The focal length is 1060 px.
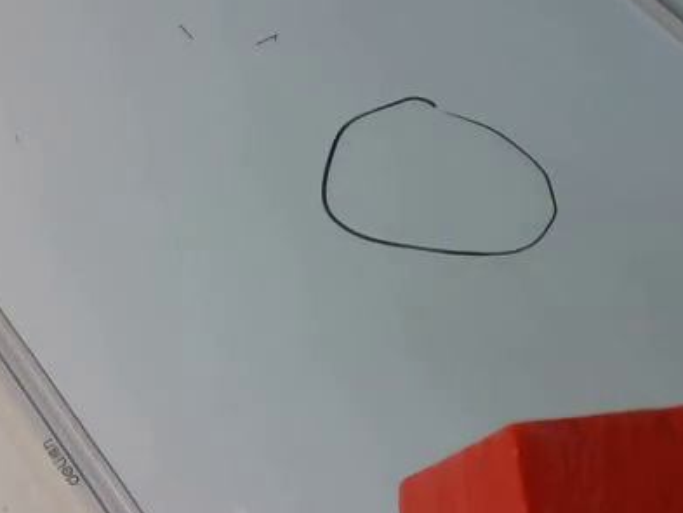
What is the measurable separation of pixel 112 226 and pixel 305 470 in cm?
13.9

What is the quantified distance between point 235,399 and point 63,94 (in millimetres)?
177

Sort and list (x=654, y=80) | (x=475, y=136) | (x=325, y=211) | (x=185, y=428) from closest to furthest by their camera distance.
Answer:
1. (x=185, y=428)
2. (x=325, y=211)
3. (x=475, y=136)
4. (x=654, y=80)

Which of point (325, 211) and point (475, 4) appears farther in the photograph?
point (475, 4)

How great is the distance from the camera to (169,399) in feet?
1.37

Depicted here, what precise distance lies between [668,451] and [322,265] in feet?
1.14

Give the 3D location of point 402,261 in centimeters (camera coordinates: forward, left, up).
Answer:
(46.5, -2.7, -0.2)

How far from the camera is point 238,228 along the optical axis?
1.532 ft

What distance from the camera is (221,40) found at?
53.1 centimetres

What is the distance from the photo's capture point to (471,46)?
1.794 feet

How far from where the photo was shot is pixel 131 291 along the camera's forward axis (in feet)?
1.46

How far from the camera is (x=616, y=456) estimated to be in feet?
0.38

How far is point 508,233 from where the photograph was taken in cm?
47.9

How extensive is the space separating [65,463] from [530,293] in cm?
20.6

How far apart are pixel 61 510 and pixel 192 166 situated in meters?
0.17

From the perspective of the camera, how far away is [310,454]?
408 mm

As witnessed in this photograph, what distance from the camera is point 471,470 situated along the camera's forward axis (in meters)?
0.14

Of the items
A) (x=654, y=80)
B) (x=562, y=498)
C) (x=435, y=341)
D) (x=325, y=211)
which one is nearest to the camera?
(x=562, y=498)

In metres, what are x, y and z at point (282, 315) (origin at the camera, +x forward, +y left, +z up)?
(0.443, 0.025, -0.025)

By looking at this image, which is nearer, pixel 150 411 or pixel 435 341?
pixel 150 411

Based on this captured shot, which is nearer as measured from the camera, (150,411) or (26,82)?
(150,411)

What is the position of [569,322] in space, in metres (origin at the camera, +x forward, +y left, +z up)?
(0.455, -0.098, -0.028)

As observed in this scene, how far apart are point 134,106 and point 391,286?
0.15 metres
